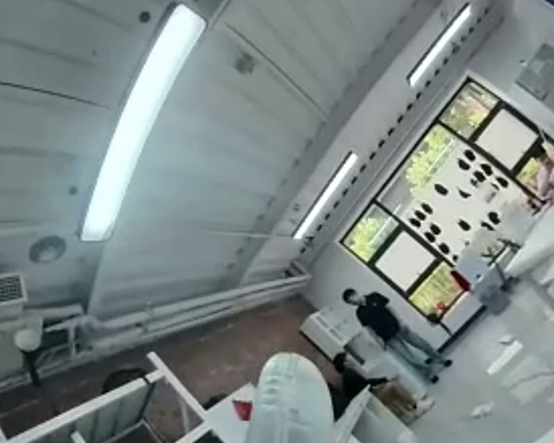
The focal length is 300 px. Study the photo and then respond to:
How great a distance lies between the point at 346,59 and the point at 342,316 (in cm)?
363.8

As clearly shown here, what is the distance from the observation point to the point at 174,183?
242.1 cm

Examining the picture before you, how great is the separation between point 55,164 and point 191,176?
105.4 centimetres

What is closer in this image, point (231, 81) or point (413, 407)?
point (231, 81)

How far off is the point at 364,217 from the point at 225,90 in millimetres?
3682

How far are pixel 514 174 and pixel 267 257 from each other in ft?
13.16

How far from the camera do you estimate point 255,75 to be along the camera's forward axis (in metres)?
2.38

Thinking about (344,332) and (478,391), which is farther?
(344,332)

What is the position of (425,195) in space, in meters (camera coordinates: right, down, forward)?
(2.407, -0.536, 4.868)

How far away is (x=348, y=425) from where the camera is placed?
2.12 metres

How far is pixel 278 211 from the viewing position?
3.63 m

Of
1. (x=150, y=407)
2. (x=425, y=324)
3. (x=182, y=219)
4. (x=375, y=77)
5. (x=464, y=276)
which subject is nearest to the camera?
(x=150, y=407)

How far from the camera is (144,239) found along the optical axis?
98.09 inches

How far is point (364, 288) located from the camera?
199.13 inches

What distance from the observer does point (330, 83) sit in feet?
10.08

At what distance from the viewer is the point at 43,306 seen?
1.95 m

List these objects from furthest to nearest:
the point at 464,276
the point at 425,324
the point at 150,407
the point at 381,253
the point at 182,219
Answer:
the point at 381,253, the point at 425,324, the point at 464,276, the point at 182,219, the point at 150,407

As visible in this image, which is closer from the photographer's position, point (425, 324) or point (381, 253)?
point (425, 324)

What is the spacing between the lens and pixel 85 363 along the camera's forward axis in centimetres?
208.9

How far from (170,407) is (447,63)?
591.5 cm

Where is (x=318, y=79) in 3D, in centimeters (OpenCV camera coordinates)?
(35.9, -132.7, 291.3)

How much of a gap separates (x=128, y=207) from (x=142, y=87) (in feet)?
3.41

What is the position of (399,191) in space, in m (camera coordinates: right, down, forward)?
(2.021, -0.581, 5.074)
